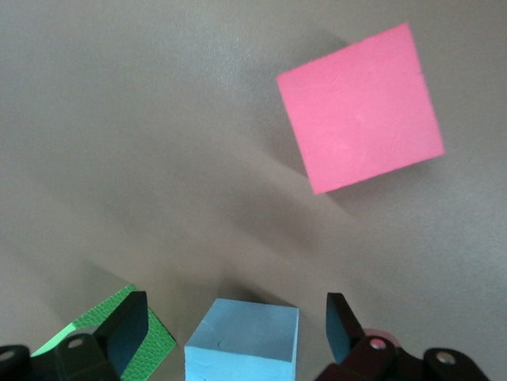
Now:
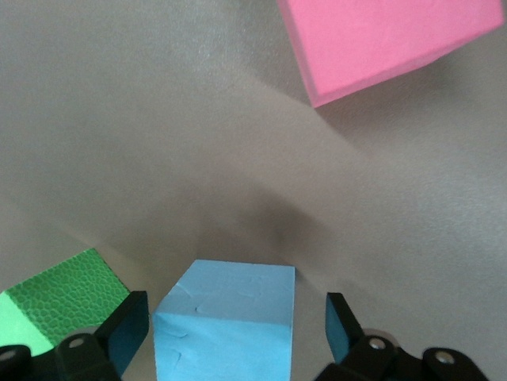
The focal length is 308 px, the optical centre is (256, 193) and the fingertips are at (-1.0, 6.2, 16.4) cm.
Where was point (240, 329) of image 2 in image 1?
[253, 363]
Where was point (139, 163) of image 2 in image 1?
[172, 218]
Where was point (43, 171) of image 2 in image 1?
[95, 221]
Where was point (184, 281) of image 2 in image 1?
[208, 318]
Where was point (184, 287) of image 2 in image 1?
[208, 324]
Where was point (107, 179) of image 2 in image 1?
[146, 229]
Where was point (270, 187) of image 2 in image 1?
[279, 242]
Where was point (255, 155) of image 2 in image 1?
[268, 216]
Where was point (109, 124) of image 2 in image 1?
[150, 185]
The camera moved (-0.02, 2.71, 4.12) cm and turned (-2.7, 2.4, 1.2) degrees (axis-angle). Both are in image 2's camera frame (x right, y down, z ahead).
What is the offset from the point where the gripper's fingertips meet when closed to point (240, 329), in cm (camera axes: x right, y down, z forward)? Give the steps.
In image 1: (253, 363)
Lens distortion: small
Corrected for the turn = (253, 363) rotated by (2.7, -2.4, -1.2) degrees = (244, 345)
Disparity in y = 345 - 329 = 16 px
Pixels from centre = 345 - 193 = 152 px
Depth = (focal length · move down - pixels from centre · move ahead) / disparity = (308 · 2.71 - 152 · 4.12) / 16 = (834.68 - 626.24) / 16 = 208.44 / 16 = 13.0 cm
Right of the camera = (x - centre x) · depth / focal length = (240 - 256) · 13.0 / 308 = -0.7 cm
Down from the camera = (y - centre y) · depth / focal length = (329 - 193) · 13.0 / 308 = 5.7 cm
Offset = (right, down, depth) - fingertips = (-0.7, 5.7, 13.0) - (-1.0, 6.2, 16.4) = (0.3, -0.5, -3.4) cm
Between the fingers? maybe
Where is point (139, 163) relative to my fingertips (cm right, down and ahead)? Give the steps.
In image 1: (172, 218)
Lens distortion: small
Corrected for the turn = (172, 218) rotated by (2.7, -2.4, -1.2) degrees = (159, 206)
Disparity in y = 206 - 163 = 43 px
Pixels from centre = 206 - 193 = 13 px
Depth = (focal length · move down - pixels from centre · move ahead) / disparity = (308 · 2.71 - 13 · 4.12) / 43 = (834.68 - 53.56) / 43 = 781.12 / 43 = 18.2 cm
Right of the camera = (x - centre x) · depth / focal length = (139 - 256) · 18.2 / 308 = -6.9 cm
Down from the camera = (y - centre y) · depth / focal length = (163 - 193) · 18.2 / 308 = -1.8 cm
Offset = (right, down, depth) - fingertips = (-6.9, -1.8, 18.2) - (-1.0, 6.2, 16.4) = (-5.9, -8.0, 1.8) cm
Between the fingers? no
